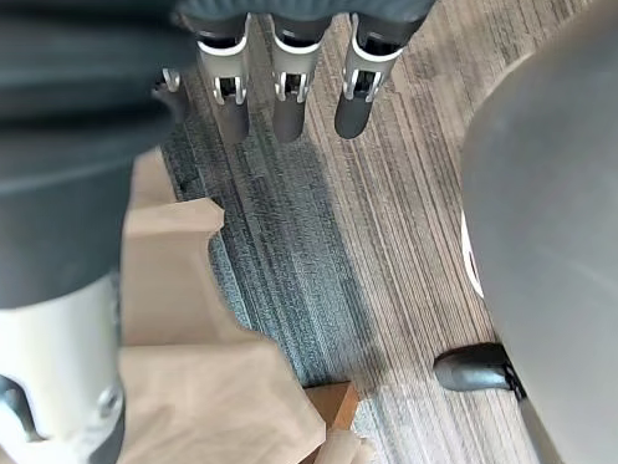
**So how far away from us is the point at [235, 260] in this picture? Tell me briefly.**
The point at [235, 260] sits 72.3 centimeters from the camera.

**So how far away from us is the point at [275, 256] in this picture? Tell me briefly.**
The point at [275, 256] sits 69.6 centimeters from the camera.

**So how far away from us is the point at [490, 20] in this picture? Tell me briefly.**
The point at [490, 20] sits 53.6 centimeters from the camera.

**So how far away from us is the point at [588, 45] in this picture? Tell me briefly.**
The point at [588, 45] sits 10.5 centimeters from the camera.

